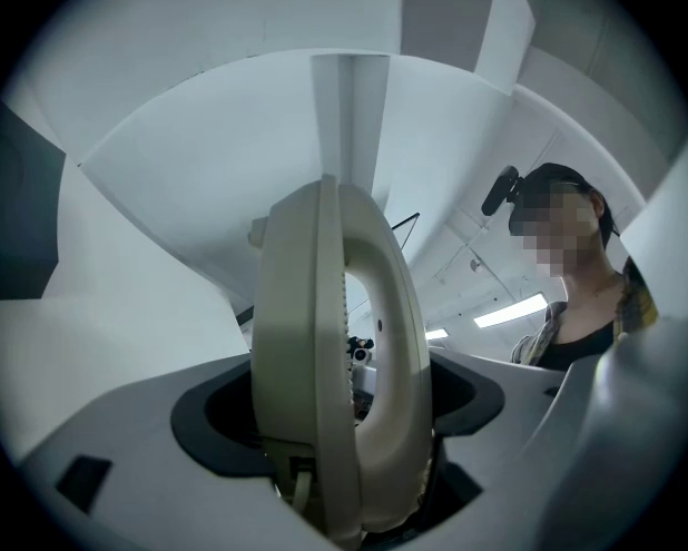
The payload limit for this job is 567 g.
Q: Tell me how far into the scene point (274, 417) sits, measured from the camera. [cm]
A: It's 5.6 cm away.
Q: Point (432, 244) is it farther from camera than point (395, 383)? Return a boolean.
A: true
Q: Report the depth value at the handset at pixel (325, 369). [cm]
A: Maybe 6.0 cm.
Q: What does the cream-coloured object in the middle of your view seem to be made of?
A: It seems to be made of hard plastic.
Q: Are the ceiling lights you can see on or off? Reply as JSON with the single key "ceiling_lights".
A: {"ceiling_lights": "on"}
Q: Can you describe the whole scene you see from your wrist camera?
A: A cream-coloured corded telephone stands on edge in the middle of the view, close to the grey and black parts of the gripper. A person with a dark device on their head and a pixelated face is on the right. Behind them are pale surfaces and bright ceiling lights.
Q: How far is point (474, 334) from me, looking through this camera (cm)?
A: Somewhere near 263.4 cm.
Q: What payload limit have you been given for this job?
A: 567 g
